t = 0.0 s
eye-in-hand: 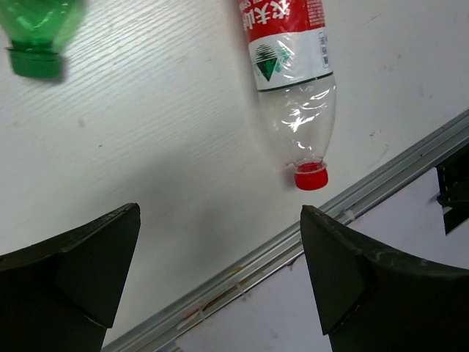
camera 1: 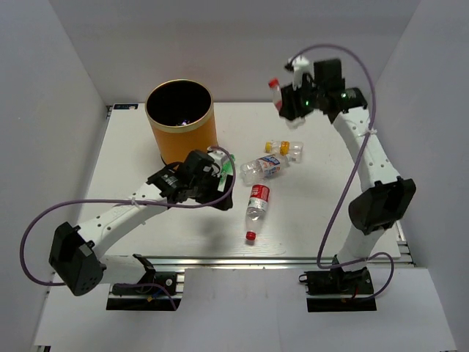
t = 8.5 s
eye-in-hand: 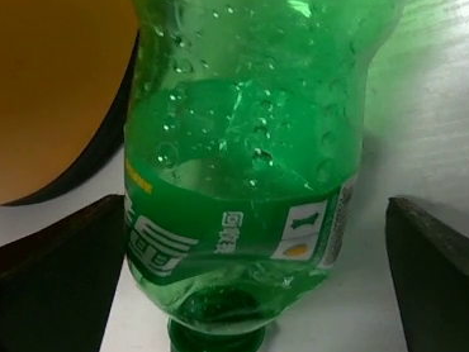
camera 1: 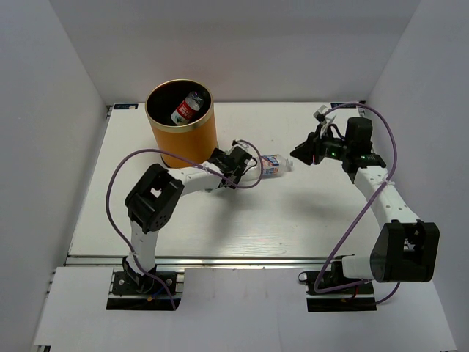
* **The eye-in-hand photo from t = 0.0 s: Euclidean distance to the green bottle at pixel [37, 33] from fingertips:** 0.182 m
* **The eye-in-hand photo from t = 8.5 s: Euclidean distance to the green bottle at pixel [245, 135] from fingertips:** 0.048 m
